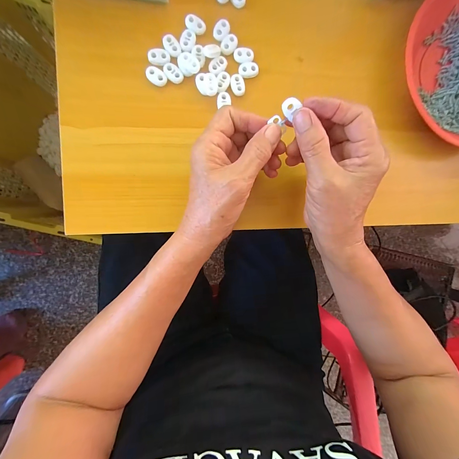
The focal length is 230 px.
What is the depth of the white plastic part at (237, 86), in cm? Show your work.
Edge pixels: (235, 73), (239, 96)
True size ≈ 2.6 cm
Size in pixels = sqrt((239 - 235)^2 + (96 - 73)^2) = 23 px
Depth = focal length * true size / size in pixels = 230 * 2.6 / 23 = 26.0 cm
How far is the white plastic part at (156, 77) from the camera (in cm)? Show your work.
Edge pixels: (146, 68), (166, 84)
True size ≈ 2.7 cm
Size in pixels = sqrt((166 - 146)^2 + (84 - 68)^2) = 26 px
Depth = focal length * true size / size in pixels = 230 * 2.7 / 26 = 23.9 cm
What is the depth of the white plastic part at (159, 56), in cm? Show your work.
Edge pixels: (147, 57), (170, 57)
True size ≈ 2.4 cm
Size in pixels = 170 - 147 = 23 px
Depth = focal length * true size / size in pixels = 230 * 2.4 / 23 = 24.0 cm
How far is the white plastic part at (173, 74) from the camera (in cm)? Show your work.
Edge pixels: (164, 64), (181, 82)
True size ≈ 2.6 cm
Size in pixels = sqrt((181 - 164)^2 + (82 - 64)^2) = 25 px
Depth = focal length * true size / size in pixels = 230 * 2.6 / 25 = 23.9 cm
